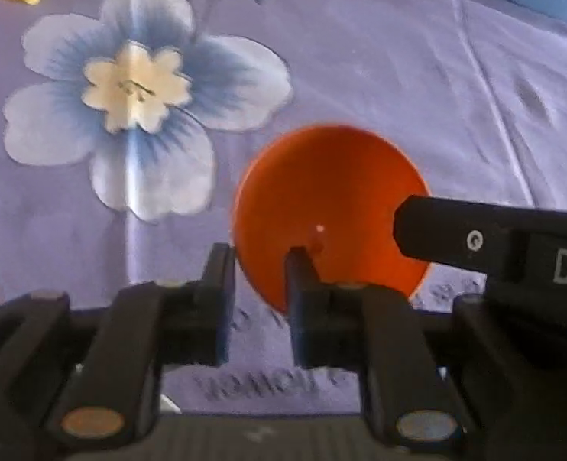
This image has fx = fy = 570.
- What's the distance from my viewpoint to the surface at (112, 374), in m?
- 0.075 m
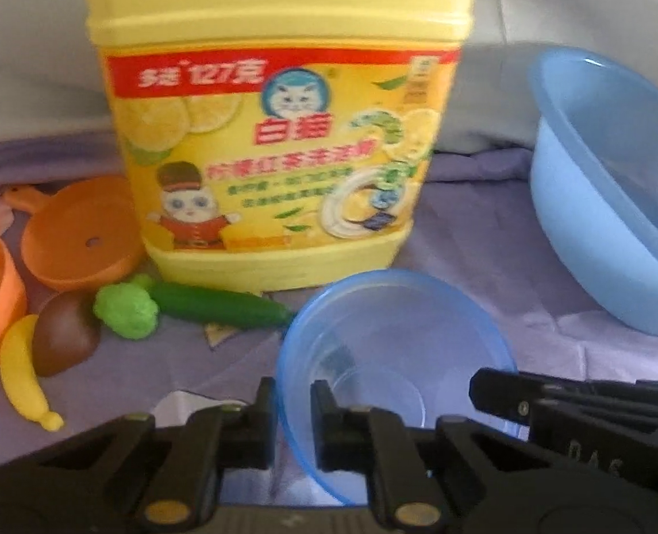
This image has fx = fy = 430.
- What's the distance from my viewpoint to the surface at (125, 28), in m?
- 0.113 m
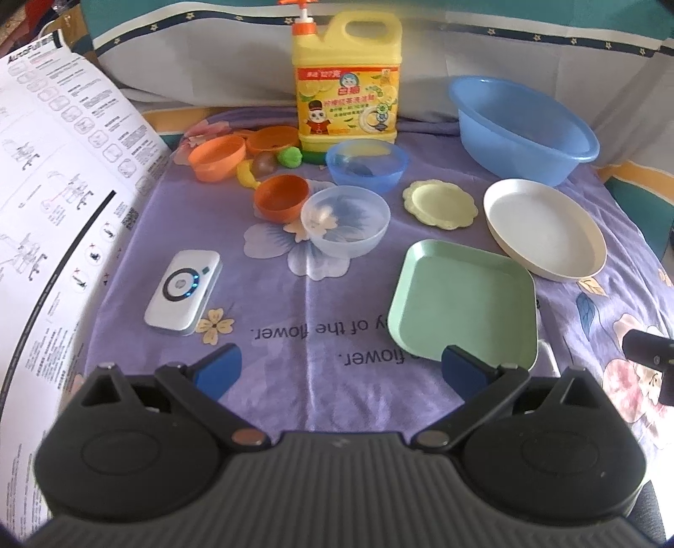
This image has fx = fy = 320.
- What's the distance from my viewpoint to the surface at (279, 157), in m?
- 0.442 m
